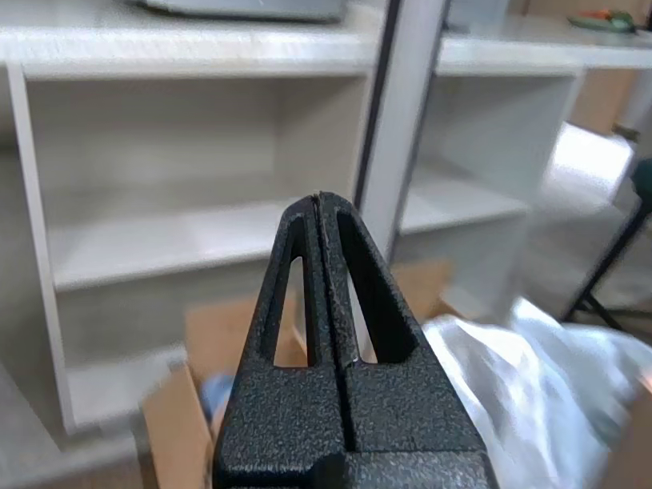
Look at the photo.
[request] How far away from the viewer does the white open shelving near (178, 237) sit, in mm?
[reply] 980mm.
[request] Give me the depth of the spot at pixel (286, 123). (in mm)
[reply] 1211mm.
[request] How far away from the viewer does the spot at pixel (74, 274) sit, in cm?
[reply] I'd say 83.2cm.
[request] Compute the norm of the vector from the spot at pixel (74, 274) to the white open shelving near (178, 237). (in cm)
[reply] My estimate is 21.0cm.
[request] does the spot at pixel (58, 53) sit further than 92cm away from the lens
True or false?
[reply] false
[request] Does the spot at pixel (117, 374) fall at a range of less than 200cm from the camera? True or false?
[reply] true
